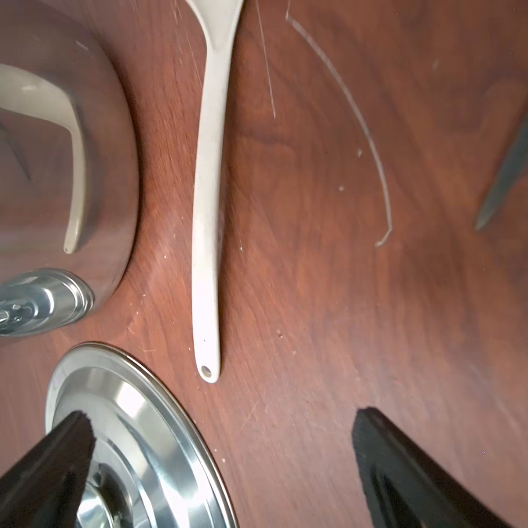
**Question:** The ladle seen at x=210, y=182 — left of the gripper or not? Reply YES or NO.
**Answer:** YES.

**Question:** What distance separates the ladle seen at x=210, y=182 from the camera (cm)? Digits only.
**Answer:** 16.7

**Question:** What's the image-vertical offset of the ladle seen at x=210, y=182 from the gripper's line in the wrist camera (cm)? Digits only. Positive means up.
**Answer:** +5.0

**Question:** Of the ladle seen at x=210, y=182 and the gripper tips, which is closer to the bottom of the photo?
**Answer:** The gripper tips.

